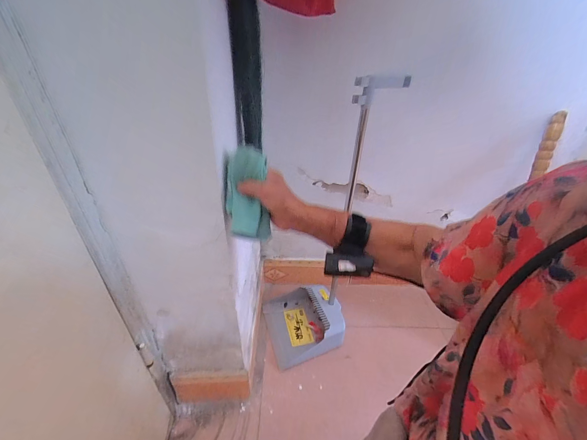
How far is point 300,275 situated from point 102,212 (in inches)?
28.97

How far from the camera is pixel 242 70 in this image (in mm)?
475

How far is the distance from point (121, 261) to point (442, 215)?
0.940 m

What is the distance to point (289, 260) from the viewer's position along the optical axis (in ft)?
3.294

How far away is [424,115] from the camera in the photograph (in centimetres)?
67.0

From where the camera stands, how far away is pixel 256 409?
2.279 ft

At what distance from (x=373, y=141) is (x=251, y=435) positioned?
2.672 ft

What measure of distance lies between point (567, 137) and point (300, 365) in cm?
99.5

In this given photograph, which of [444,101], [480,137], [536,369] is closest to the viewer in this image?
[536,369]

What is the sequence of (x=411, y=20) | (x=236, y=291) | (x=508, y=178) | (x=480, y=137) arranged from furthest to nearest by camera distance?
1. (x=508, y=178)
2. (x=480, y=137)
3. (x=236, y=291)
4. (x=411, y=20)

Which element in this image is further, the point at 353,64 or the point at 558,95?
the point at 558,95

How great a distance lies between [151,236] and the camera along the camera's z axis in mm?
443

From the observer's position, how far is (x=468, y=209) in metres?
0.894

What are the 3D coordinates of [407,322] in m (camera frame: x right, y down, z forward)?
(0.390, 0.352, 0.899)

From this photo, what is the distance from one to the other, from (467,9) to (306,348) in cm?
88.3

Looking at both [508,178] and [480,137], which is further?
[508,178]

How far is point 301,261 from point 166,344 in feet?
1.765

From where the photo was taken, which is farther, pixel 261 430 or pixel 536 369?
pixel 261 430

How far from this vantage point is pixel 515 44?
0.583 metres

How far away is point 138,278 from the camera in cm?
47.9

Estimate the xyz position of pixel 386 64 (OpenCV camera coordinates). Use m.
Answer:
(0.177, -0.297, 0.502)

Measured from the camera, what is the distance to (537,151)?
0.761 m

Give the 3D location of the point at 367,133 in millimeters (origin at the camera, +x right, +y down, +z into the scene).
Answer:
(189, -221, 668)
